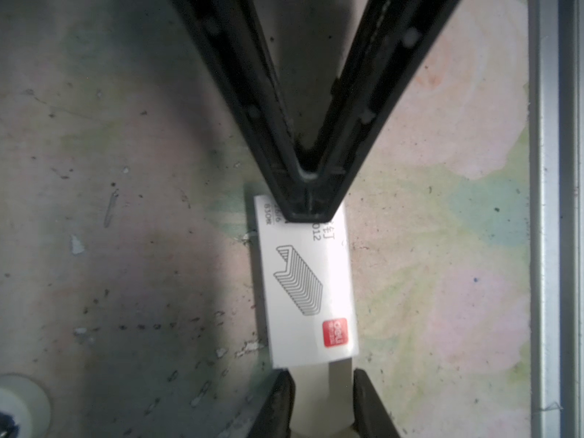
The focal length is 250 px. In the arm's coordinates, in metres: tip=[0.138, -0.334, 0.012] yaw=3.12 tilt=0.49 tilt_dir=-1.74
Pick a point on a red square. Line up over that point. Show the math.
Red square: pixel (335, 332)
Where the gripper would land: (318, 381)
Error right in the picture ≈ 0.005 m
Error up in the picture ≈ 0.022 m
Picture right, in the arm's axes = (cos(yaw), sin(yaw)) = (cos(3.12), sin(3.12)) = (-1.000, 0.022)
Picture up, in the arm's axes = (-sin(yaw), cos(yaw)) = (-0.022, -1.000)
Move = error right × picture right + error up × picture up = 0.005 × (-1.000, 0.022) + 0.022 × (-0.022, -1.000) = (-0.005, -0.022) m
Goal = tip + move = (0.138, -0.334) + (-0.005, -0.022) = (0.133, -0.356) m
Length of the move = √((-0.005)² + (-0.022)²) = 0.023 m
Lined up before the move (within 0.02 m)? 0.023 ≥ 0.02, so no
